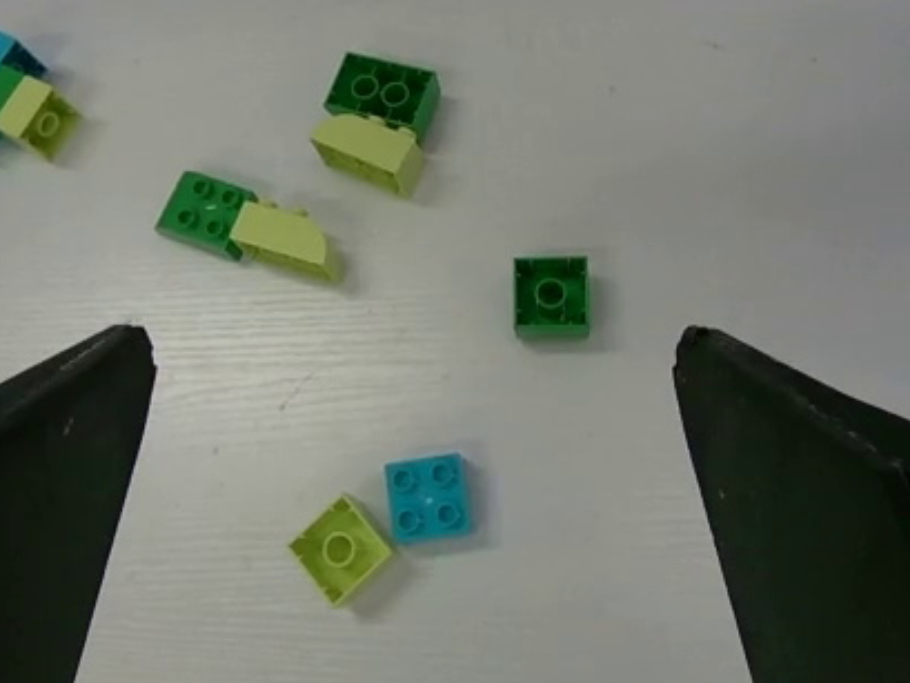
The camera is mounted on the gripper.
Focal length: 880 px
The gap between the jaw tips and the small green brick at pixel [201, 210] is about 11.2 inches.
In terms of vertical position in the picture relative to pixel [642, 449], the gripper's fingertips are further up.
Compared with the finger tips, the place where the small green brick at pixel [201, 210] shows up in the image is higher.
